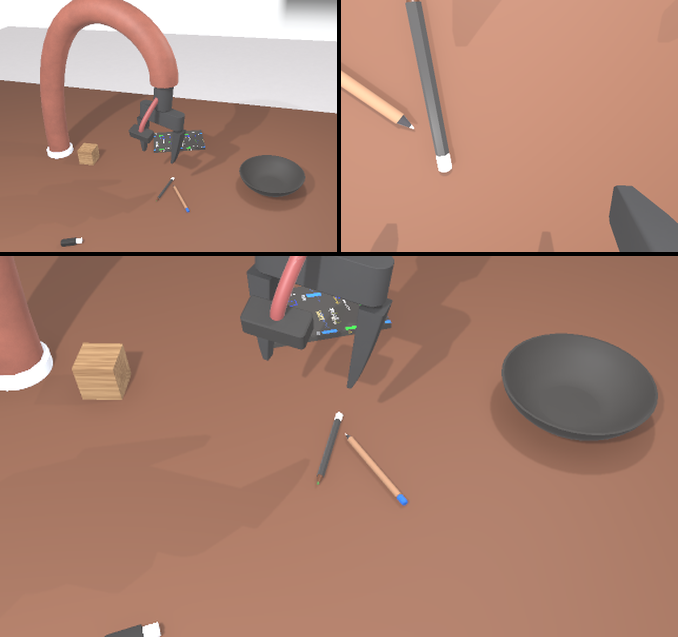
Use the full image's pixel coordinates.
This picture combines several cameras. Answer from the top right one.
| further back: pixel [377, 75] or pixel [354, 230] | pixel [354, 230] |
| further back: pixel [580, 229] or pixel [539, 118] | pixel [580, 229] |
| the pencil seen at [427, 78] z-depth | 18.8 cm |
| the pencil seen at [427, 78]–pixel [377, 75] distance | 3.2 cm |
| pixel [580, 229] → pixel [539, 118] length | 9.7 cm |
